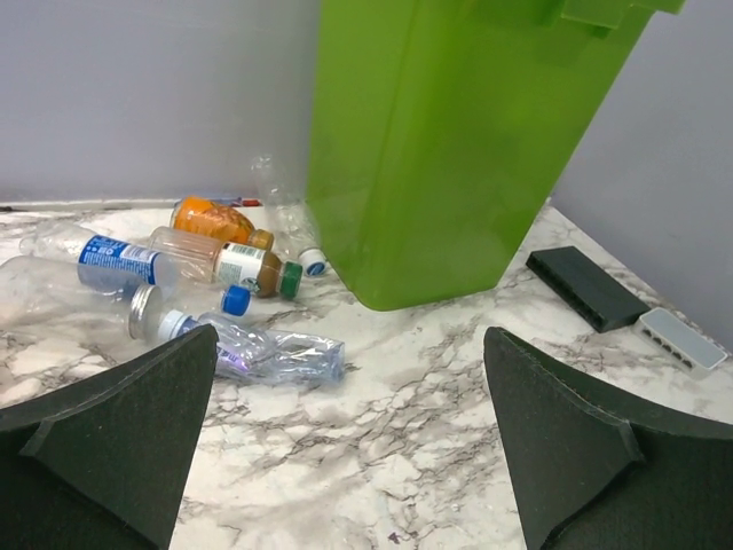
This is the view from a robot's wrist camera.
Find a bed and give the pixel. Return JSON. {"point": null}
Estimate depth: the point at column 320, row 222. Answer in m. Return JSON. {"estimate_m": 0.620}
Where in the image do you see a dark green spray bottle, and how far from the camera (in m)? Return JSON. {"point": null, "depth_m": null}
How far does the camera sit from the crushed bottle located at column 270, row 354, in m? Return JSON. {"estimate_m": 0.437}
Distance of the point at column 367, row 147 from the lens, in m? Return JSON. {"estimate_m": 0.469}
